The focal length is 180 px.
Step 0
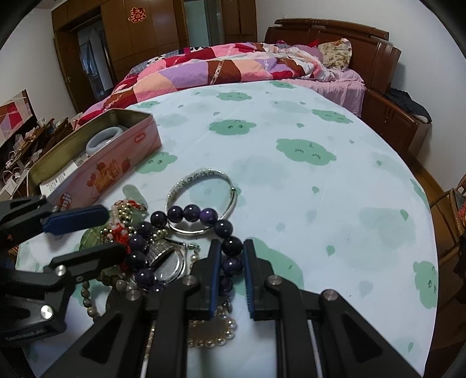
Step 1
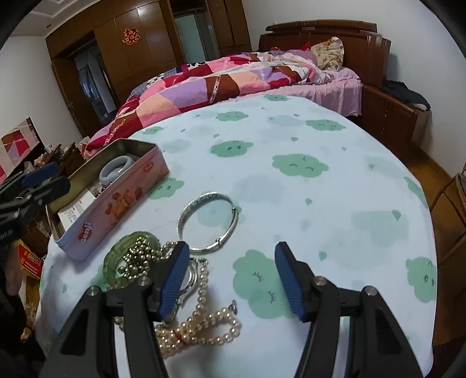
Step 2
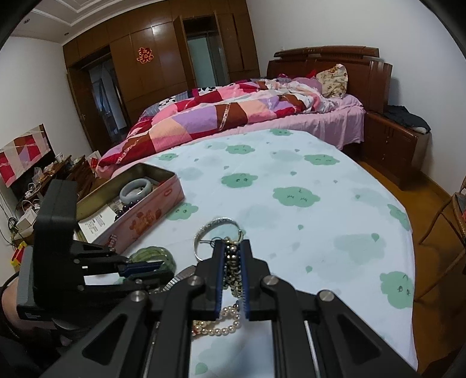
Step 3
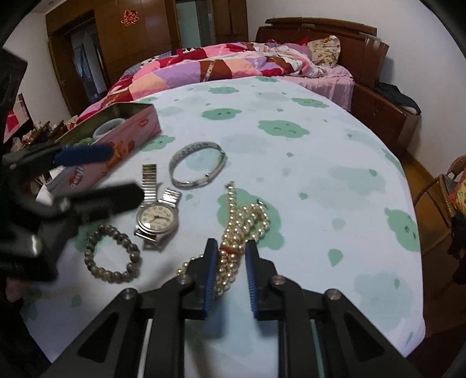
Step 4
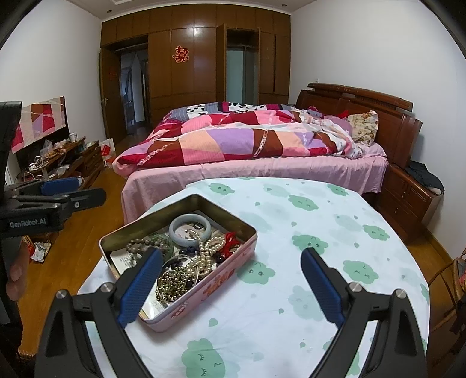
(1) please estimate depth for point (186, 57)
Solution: 252.1 cm
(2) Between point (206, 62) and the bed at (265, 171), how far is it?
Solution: 282.0 cm
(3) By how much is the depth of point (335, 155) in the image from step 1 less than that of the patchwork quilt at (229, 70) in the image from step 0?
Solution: 63.2 cm
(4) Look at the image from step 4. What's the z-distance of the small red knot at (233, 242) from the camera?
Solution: 28.4 cm
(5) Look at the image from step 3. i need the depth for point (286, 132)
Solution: 23.1 cm
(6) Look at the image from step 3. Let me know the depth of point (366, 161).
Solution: 17.6 cm
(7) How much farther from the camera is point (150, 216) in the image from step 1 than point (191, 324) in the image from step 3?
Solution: 11.7 cm
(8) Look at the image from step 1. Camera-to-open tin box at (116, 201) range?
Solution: 19.9 cm
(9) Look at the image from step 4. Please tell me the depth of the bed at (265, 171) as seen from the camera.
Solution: 96.3 cm
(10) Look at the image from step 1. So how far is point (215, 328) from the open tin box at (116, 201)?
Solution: 18.8 cm
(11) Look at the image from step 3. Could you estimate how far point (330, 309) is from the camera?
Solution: 5.3 cm
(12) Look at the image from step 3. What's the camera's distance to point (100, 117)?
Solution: 27.8 cm
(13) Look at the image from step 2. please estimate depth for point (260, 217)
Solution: 24.7 cm
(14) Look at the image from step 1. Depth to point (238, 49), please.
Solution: 272.0 cm
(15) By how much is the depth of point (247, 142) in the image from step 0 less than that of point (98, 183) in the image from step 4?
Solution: 153.6 cm
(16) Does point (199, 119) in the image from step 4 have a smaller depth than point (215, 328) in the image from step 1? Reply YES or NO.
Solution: NO
